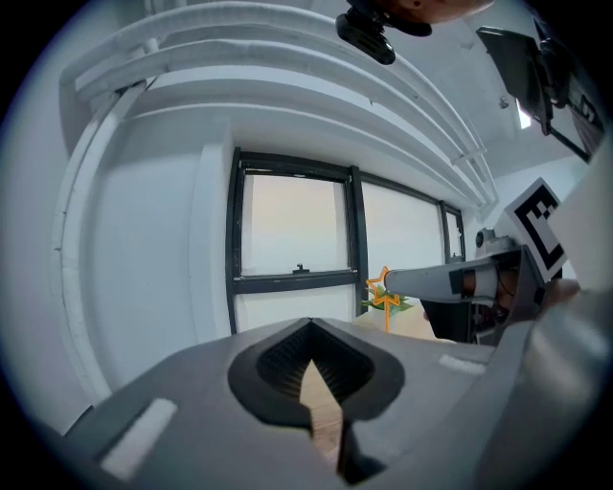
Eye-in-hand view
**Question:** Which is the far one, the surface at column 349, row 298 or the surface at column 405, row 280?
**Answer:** the surface at column 349, row 298

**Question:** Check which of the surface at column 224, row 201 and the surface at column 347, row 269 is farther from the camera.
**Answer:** the surface at column 347, row 269

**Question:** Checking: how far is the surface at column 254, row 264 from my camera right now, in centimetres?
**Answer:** about 84.4 cm

